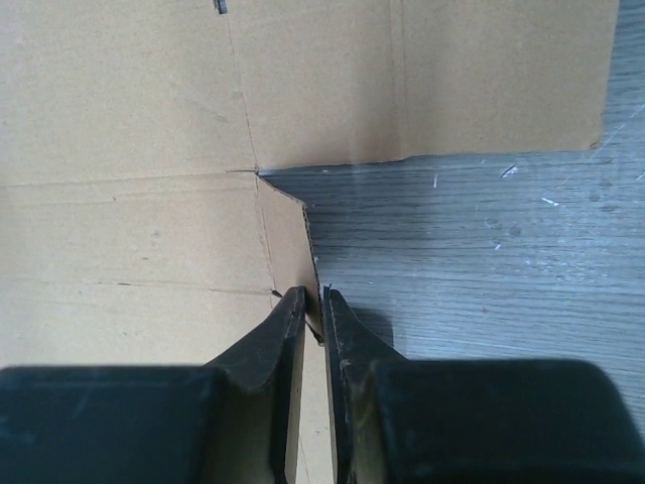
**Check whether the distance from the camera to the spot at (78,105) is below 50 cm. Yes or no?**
yes

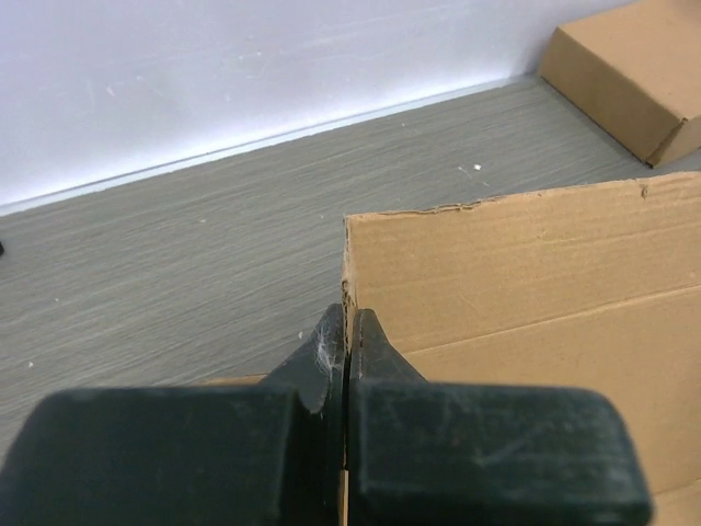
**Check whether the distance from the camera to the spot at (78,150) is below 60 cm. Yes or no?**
yes

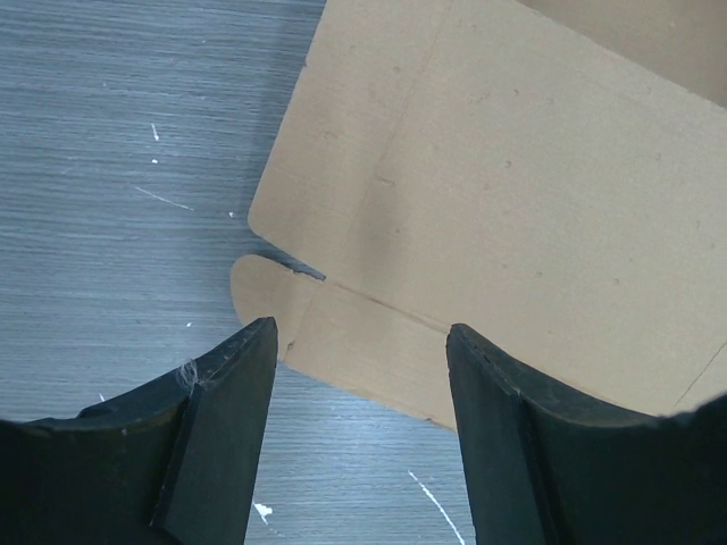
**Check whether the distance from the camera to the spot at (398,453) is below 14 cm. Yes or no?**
no

